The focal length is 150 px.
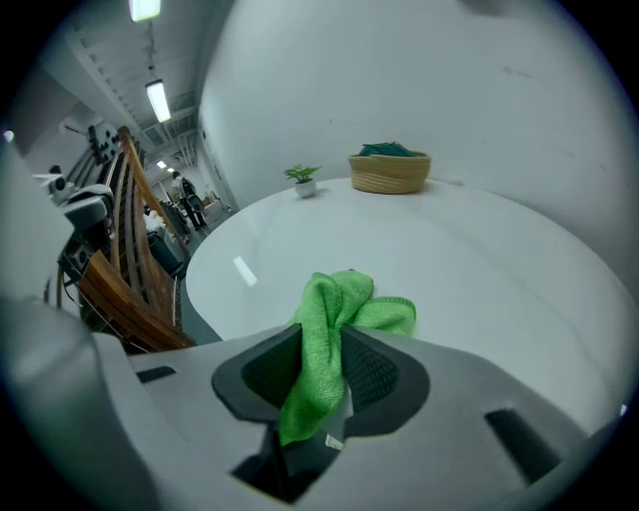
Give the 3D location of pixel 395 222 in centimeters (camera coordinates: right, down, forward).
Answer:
(12.6, -5.1, 23.6)

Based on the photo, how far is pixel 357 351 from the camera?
0.076 m

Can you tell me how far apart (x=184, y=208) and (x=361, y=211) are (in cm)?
396.3

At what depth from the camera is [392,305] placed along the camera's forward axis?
0.118 metres

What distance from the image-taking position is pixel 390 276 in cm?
15.8

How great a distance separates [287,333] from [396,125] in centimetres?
55.8

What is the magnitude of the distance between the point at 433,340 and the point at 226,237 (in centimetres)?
43.0

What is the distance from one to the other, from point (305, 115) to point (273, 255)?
69.6 cm

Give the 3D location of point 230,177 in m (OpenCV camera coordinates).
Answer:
(-1.447, -1.193, 2.023)

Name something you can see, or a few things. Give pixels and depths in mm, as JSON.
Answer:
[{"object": "cloth", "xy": [334, 324], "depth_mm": 107}]

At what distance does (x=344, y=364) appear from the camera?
88mm

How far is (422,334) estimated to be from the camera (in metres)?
0.104

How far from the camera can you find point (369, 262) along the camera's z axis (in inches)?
7.11

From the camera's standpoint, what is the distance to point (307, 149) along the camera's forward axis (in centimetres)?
65.9

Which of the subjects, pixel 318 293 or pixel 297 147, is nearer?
pixel 318 293

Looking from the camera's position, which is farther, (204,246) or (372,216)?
(204,246)

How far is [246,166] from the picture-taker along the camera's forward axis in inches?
52.44

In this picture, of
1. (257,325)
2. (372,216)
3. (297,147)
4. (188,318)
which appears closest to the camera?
(257,325)
